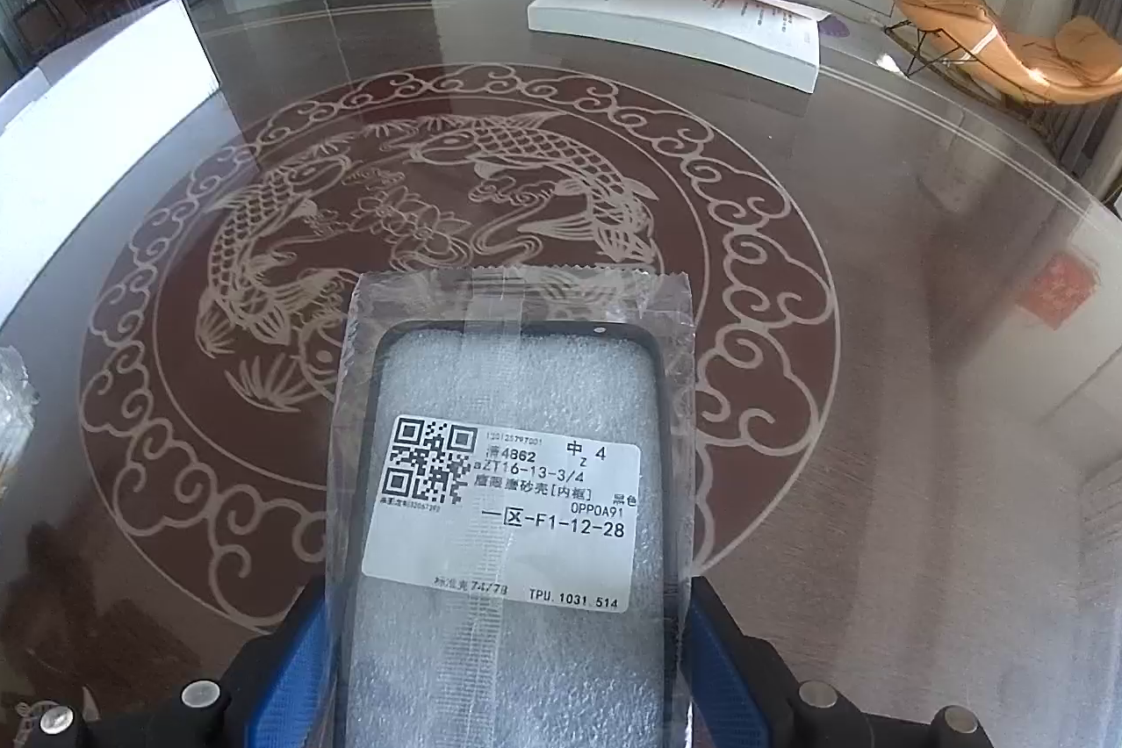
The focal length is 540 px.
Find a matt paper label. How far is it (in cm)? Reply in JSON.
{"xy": [504, 507], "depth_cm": 10.4}
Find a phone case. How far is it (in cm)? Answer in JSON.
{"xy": [509, 674], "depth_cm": 9.3}
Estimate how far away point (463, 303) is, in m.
0.129
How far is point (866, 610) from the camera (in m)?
0.134
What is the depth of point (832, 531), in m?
0.146
